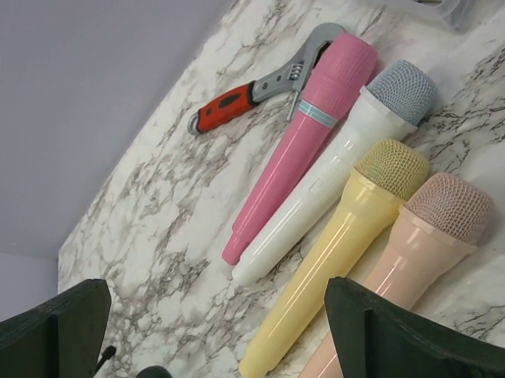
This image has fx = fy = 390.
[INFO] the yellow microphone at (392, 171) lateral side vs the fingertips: right
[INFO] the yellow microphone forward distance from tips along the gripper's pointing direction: 4.4 inches
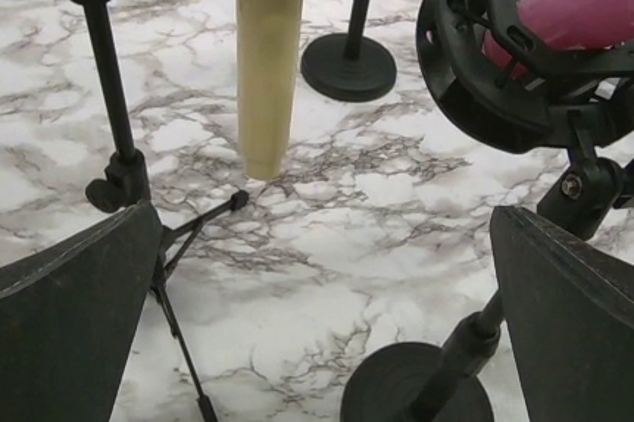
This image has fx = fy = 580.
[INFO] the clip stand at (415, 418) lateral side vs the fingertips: right
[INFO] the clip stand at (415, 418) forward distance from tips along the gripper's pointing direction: 1.2 inches
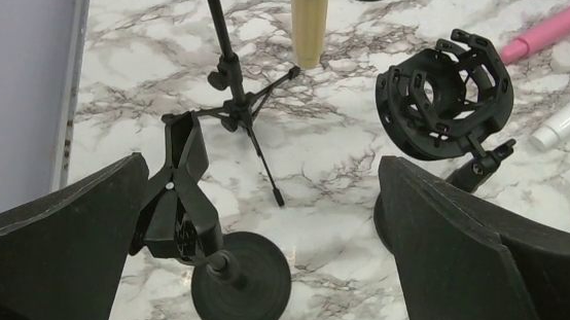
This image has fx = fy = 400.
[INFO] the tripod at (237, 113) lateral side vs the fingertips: left
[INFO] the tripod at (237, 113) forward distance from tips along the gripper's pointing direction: 8.9 inches
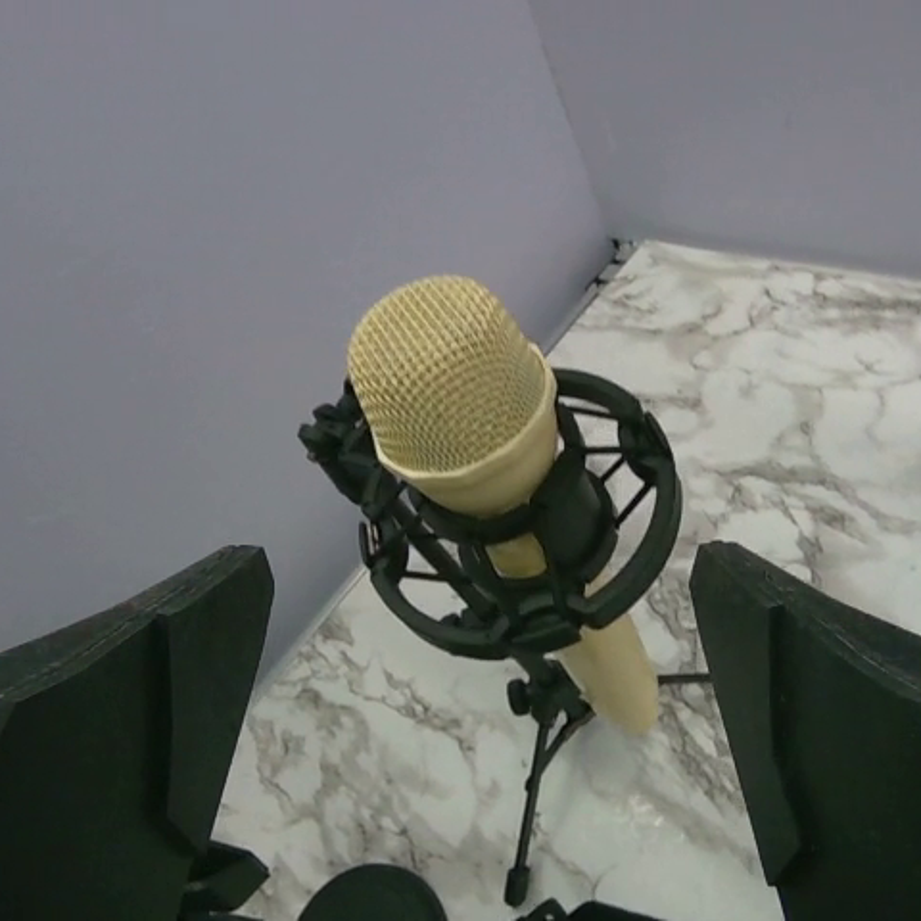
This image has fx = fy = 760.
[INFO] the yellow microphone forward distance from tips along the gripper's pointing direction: 1.6 inches
